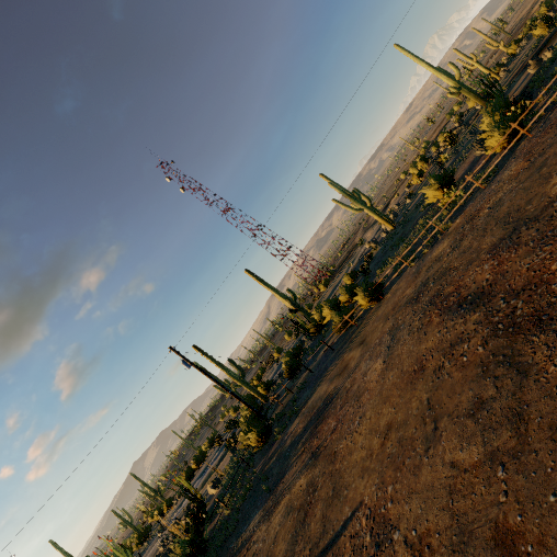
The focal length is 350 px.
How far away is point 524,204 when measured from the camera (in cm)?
984

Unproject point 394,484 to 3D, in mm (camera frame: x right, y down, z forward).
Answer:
(2345, 4099, 7157)

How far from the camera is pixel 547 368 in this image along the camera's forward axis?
5359 millimetres

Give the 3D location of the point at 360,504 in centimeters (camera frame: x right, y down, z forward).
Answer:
(183, 496, 790)

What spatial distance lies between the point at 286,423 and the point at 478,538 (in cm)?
1651

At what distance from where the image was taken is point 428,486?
6.24 m

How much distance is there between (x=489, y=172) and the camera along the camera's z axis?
15.6 metres

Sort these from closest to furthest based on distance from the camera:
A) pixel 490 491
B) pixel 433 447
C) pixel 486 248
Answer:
pixel 490 491 < pixel 433 447 < pixel 486 248

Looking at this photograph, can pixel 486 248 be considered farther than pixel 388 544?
Yes

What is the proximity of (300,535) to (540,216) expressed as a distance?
34.1ft

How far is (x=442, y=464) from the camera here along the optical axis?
6230 mm

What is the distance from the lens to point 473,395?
260 inches

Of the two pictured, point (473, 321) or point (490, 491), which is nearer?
point (490, 491)

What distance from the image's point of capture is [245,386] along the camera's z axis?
34.2 meters

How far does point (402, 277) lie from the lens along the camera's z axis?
1858cm

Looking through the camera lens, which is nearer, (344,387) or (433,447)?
(433,447)

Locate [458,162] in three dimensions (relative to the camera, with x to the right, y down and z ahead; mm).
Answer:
(14882, -9542, 28010)

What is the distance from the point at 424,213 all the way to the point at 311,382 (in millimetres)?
15266

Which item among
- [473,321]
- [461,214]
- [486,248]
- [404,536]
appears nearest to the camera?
[404,536]

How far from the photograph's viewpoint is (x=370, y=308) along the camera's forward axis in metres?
21.3

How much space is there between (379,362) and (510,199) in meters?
6.98

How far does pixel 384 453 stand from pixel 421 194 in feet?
106

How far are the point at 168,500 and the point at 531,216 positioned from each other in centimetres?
6500
